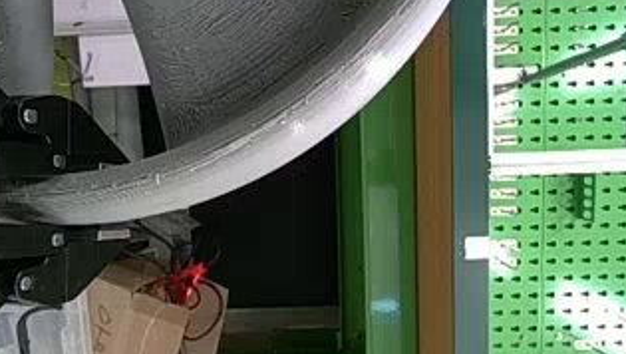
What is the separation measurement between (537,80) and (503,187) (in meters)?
0.30

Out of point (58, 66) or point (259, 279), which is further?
point (259, 279)

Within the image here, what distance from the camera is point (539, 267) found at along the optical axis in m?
1.24

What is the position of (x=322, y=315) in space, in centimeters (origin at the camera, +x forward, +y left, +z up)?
(130.1, -2.9, -42.6)

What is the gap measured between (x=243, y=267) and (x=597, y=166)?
3.445 ft

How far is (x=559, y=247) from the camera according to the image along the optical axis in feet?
4.06

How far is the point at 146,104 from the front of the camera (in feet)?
4.14

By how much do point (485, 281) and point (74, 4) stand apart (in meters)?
0.91

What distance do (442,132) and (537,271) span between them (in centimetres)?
105.8

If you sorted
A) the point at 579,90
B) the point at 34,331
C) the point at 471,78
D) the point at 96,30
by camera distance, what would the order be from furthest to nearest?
the point at 579,90 > the point at 96,30 > the point at 34,331 > the point at 471,78

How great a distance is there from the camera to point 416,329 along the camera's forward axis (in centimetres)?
48.2

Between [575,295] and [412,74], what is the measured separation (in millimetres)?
1115

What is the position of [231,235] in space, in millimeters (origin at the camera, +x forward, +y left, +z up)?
(1282, 247, -178)

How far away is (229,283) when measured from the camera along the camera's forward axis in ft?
4.25

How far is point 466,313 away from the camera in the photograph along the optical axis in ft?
1.18

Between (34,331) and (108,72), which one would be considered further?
(108,72)

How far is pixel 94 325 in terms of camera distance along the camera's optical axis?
67.2cm

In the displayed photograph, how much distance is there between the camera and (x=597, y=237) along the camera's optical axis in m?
1.24

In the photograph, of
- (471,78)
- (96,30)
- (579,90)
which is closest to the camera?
(471,78)

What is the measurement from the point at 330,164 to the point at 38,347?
85.3cm

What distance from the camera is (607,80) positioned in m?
1.22

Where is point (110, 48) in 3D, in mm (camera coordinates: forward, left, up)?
(870, 412, 259)
